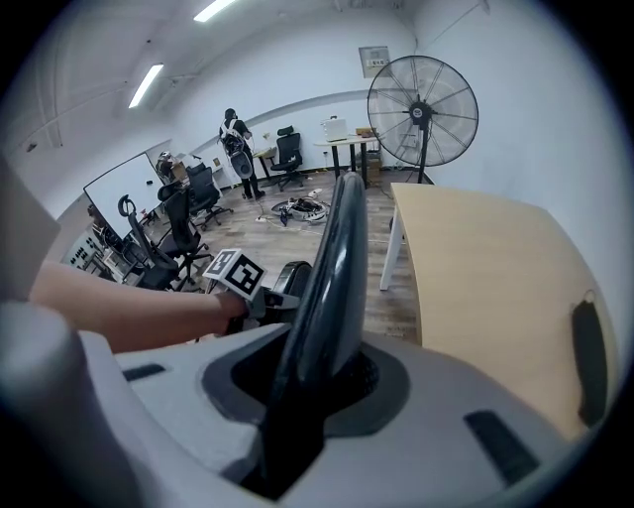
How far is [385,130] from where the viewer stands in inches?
34.89

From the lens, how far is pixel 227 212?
279.0 cm

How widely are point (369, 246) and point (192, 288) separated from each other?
2.029 m

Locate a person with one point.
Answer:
(235, 134)

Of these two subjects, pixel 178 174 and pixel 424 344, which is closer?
pixel 424 344

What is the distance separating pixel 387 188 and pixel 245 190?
2740 millimetres

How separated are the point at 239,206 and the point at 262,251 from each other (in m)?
1.716

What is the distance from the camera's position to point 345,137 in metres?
1.614

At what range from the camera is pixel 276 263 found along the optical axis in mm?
1492

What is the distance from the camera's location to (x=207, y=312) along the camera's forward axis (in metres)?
0.197

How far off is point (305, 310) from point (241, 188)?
4.590m

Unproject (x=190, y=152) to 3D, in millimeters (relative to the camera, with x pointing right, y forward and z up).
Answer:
(-3511, 3287, 3097)

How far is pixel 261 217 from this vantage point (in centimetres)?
221.2

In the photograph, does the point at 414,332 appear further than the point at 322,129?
No

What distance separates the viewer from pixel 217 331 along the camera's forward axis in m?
0.216

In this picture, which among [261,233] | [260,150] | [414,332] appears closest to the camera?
[414,332]

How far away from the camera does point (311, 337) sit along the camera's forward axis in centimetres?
6.7

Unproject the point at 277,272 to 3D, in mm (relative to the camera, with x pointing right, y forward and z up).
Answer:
(-278, 1402, -168)
